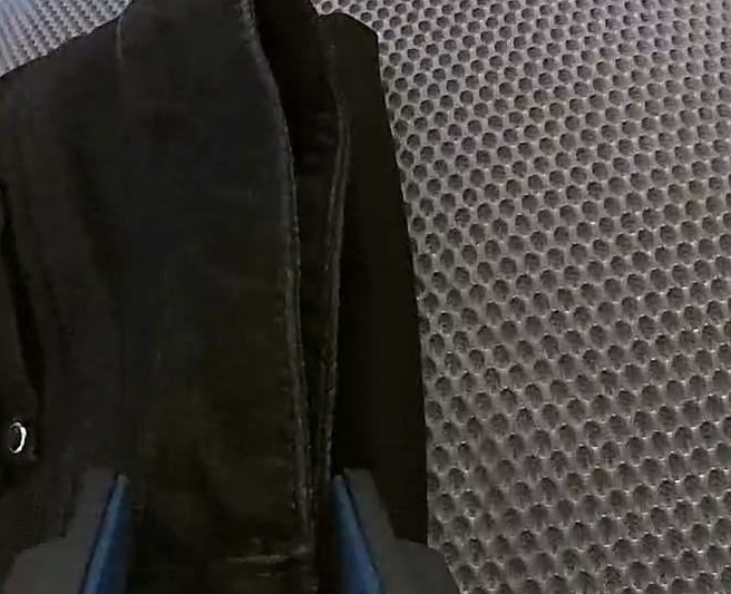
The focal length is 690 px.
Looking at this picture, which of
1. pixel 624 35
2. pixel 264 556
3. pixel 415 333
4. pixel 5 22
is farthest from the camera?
pixel 5 22

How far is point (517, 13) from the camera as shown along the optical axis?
19.7 centimetres

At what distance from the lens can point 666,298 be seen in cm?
15.5

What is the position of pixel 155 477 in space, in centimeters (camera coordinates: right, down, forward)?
(-3.8, 3.4, 12.0)

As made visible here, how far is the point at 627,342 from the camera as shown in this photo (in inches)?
6.07

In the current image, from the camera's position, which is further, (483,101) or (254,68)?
(483,101)

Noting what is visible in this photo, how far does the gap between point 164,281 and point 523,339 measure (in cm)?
8.4

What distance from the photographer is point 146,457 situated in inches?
4.83

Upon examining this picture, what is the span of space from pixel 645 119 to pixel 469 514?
0.371 feet

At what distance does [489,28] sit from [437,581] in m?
0.166

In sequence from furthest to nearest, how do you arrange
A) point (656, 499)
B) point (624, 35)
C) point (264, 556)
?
point (624, 35)
point (656, 499)
point (264, 556)

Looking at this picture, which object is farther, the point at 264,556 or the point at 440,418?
the point at 440,418

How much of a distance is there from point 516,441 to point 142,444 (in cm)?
8.3

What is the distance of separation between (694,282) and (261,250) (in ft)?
0.343

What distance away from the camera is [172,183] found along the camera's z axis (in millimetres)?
134

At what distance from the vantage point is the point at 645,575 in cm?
13.4

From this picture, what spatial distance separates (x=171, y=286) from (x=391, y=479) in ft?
0.201

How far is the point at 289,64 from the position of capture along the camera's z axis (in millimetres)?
145

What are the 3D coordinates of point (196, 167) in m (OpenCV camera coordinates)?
(-0.033, -0.026, 0.132)

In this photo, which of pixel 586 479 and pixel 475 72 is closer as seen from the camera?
pixel 586 479

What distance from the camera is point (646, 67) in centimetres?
17.9

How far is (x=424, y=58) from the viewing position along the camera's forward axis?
0.201m

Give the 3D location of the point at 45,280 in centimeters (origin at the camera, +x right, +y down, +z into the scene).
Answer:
(-7.4, -0.4, 14.8)
